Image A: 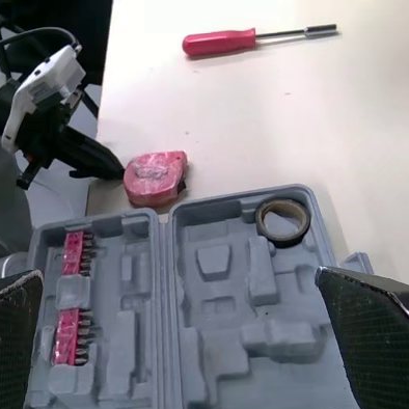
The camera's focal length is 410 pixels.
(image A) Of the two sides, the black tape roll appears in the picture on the right.
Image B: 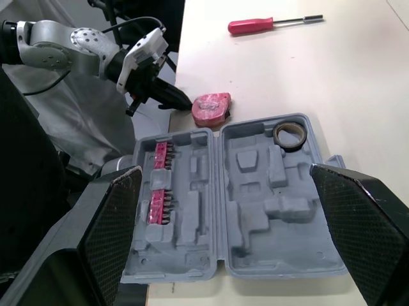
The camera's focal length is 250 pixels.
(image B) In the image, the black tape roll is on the right.
